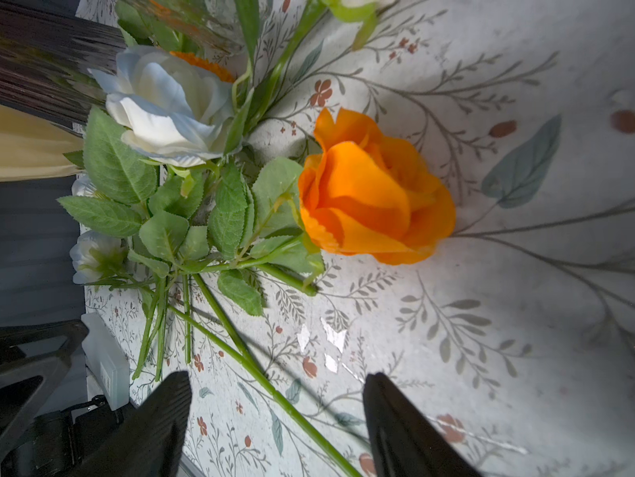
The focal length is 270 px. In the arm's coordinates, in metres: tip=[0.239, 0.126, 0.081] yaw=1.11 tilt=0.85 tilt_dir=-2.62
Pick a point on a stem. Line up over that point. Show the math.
Stem: pixel (310, 290)
Spot straight below the gripper: (372, 327)
Gap right in the picture ≈ -0.040 m
Gap up in the picture ≈ 0.014 m
Picture right, in the arm's axes = (cos(yaw), sin(yaw)) = (cos(1.11), sin(1.11)) = (0.445, 0.896)
Picture up, in the arm's axes = (-sin(yaw), cos(yaw)) = (-0.896, 0.445)
Move = gap right × picture right + gap up × picture up = -0.040 × (0.445, 0.896) + 0.014 × (-0.896, 0.445) = (-0.030, -0.030) m
New position = tip + move = (0.239, 0.126) + (-0.030, -0.030) = (0.209, 0.096) m
Distance to move = √((-0.030)² + (-0.030)²) = 0.042 m
Already lined up (within 0.02 m)? 0.042 ≥ 0.02, so no
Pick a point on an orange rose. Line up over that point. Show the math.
Orange rose: pixel (376, 206)
Spot straight below the gripper: (372, 327)
Gap right in the picture ≈ 0.023 m
Gap up in the picture ≈ 0.061 m
Picture right, in the arm's axes = (cos(yaw), sin(yaw)) = (cos(1.11), sin(1.11)) = (0.445, 0.896)
Picture up, in the arm's axes = (-sin(yaw), cos(yaw)) = (-0.896, 0.445)
Move = gap right × picture right + gap up × picture up = 0.023 × (0.445, 0.896) + 0.061 × (-0.896, 0.445) = (-0.044, 0.048) m
New position = tip + move = (0.239, 0.126) + (-0.044, 0.048) = (0.195, 0.174) m
Distance to move = √((-0.044)² + 0.048²) = 0.065 m
Already lined up (within 0.02 m)? 0.065 ≥ 0.02, so no
